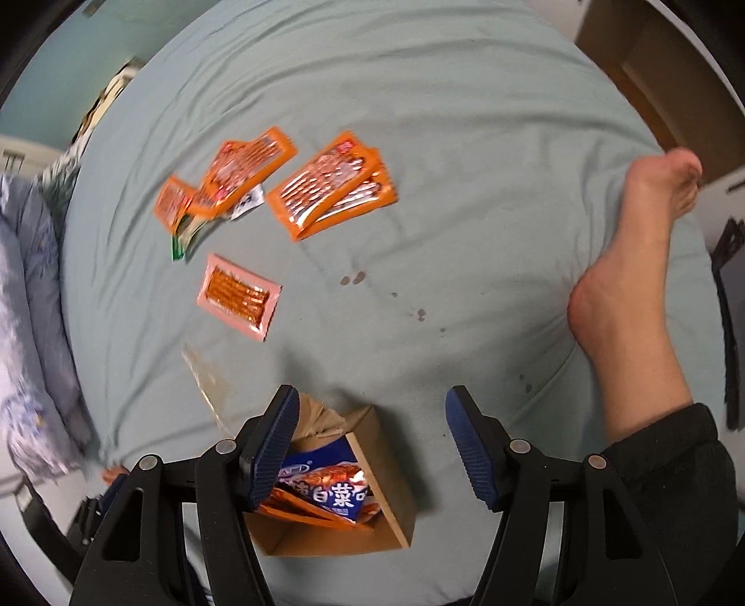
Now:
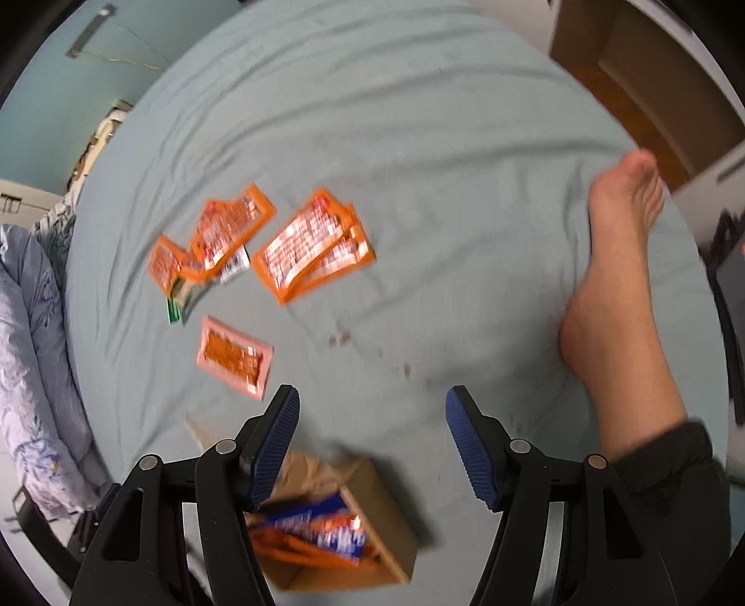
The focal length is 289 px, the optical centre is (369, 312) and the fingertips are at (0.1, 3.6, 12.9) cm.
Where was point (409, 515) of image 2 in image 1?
[410, 473]
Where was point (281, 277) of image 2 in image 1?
[297, 213]
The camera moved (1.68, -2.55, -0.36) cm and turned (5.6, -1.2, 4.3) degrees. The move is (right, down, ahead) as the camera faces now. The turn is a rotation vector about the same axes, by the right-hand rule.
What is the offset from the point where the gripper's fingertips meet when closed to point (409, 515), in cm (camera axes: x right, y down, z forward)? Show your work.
In image 1: (410, 473)
Lens distortion: too large to triangulate
Depth by eye ≈ 24.4 cm
Right of the camera ≈ 4.2 cm
Down from the camera ≈ 21.1 cm
Offset = (right, down, depth) − fingertips = (4.2, 21.1, 24.4) − (0.1, 3.6, 12.9) = (4.1, 17.5, 11.5) cm
Between the fingers? no
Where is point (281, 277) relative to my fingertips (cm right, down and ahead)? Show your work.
In image 1: (297, 213)
Lens distortion: too large to triangulate
Depth by eye ≈ 25.8 cm
Right of the camera ≈ -8.2 cm
Down from the camera ≈ -3.3 cm
Offset = (right, down, depth) − fingertips = (-8.2, -3.3, 25.8) − (0.1, 3.6, 12.9) = (-8.3, -6.9, 12.9) cm
Between the fingers? no
